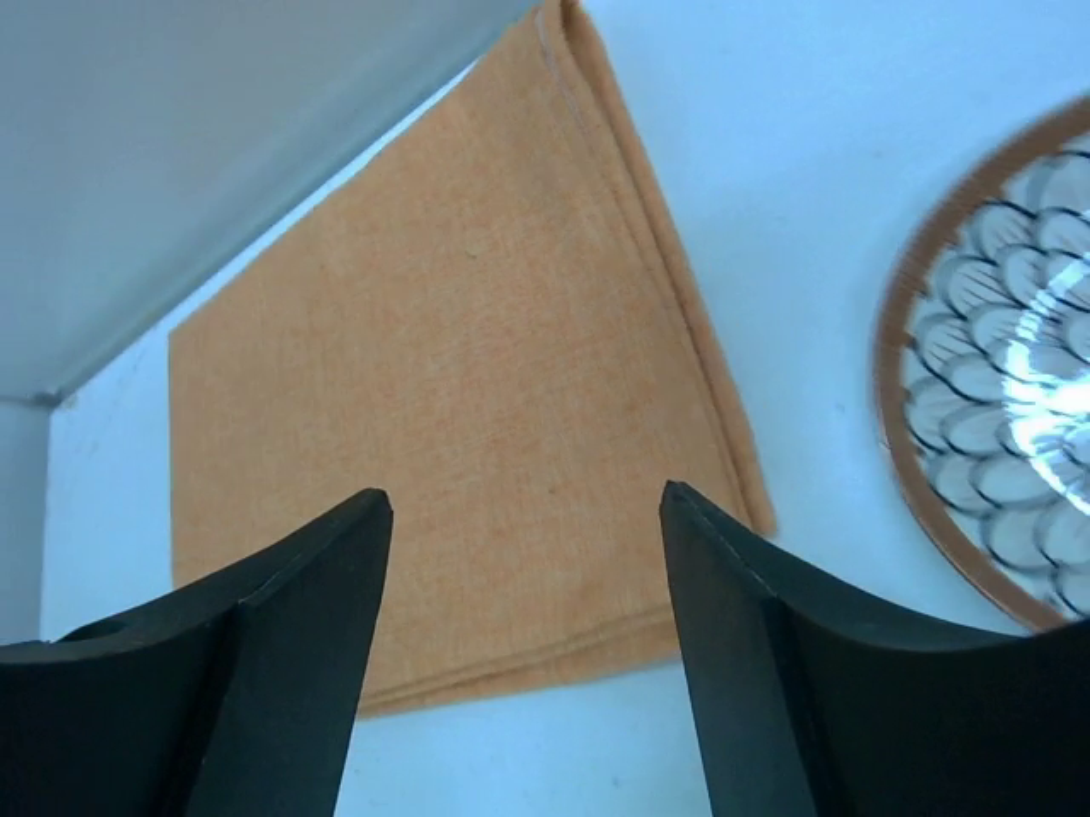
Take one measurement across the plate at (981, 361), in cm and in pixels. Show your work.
True size: about 15.4 cm
Opposite edges: (982, 164), (982, 589)
Size in pixels = 589 - 164 = 425 px
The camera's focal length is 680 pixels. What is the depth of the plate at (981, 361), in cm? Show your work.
Depth = focal length * true size / size in pixels = 680 * 15.4 / 425 = 24.6 cm
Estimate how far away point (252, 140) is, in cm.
51.7
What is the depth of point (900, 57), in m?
0.303
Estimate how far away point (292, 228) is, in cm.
53.0
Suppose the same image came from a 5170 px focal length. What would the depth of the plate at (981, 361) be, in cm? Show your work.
Depth = focal length * true size / size in pixels = 5170 * 15.4 / 425 = 187.3 cm
